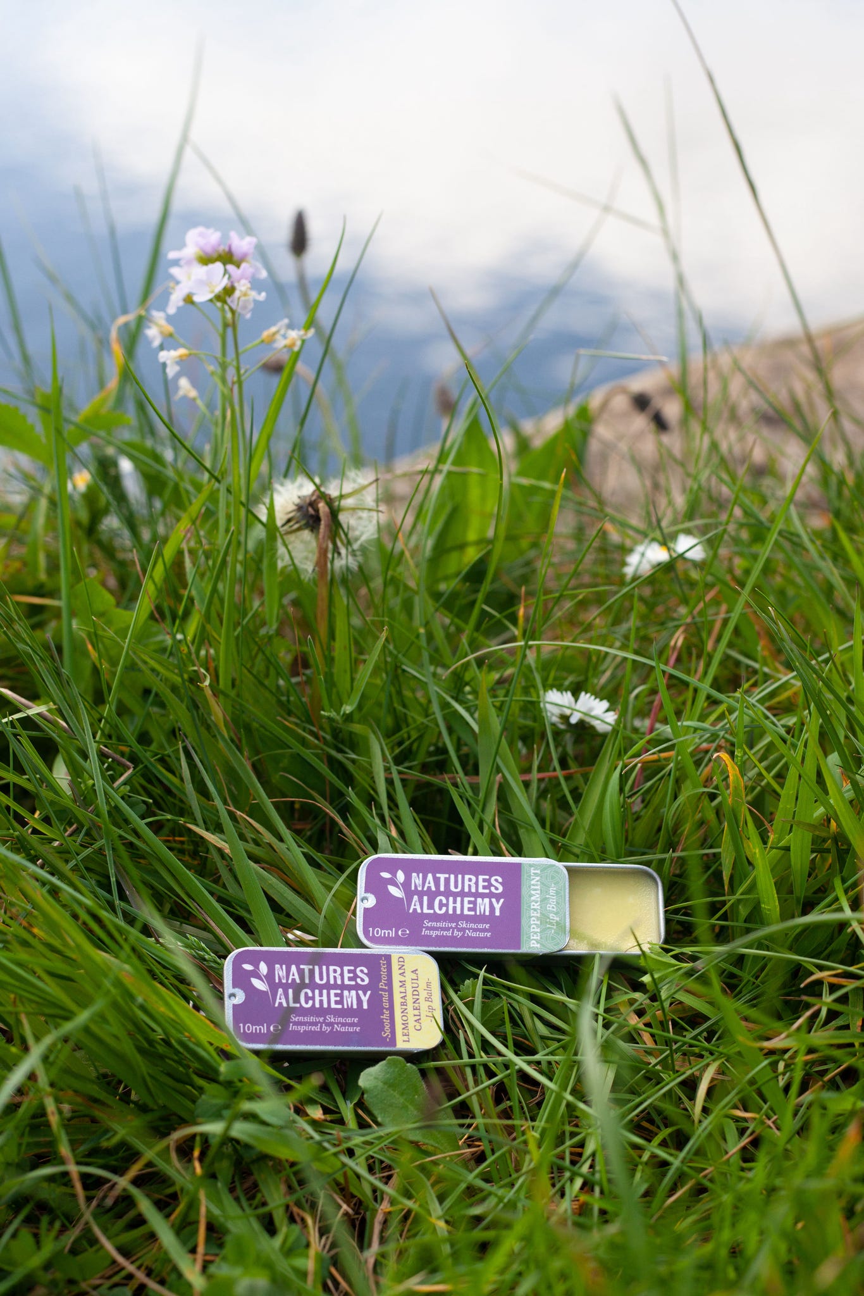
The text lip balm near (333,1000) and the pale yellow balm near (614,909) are 9 centimeters apart.
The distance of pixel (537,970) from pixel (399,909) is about 5 centimeters.
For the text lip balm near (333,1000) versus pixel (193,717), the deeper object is pixel (193,717).
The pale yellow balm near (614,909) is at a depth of 33 centimeters.
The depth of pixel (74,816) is 34 centimeters.
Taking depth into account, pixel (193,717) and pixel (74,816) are 5 centimeters apart.
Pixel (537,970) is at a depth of 33 centimeters.
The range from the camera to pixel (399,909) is 32 centimeters.
